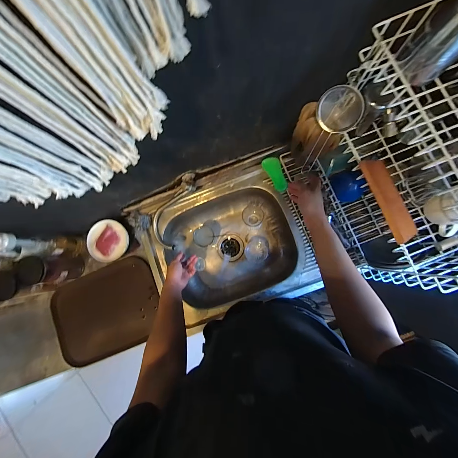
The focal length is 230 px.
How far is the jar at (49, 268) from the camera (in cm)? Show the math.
Edge pixels: (14, 273), (85, 262)
True size ≈ 24.4 cm
Size in the image = √((85 − 14)² + (273 − 262)²) = 72 px
Depth = focal length × true size ÷ size in the image = 230 × 24.4 ÷ 72 = 77.9 cm
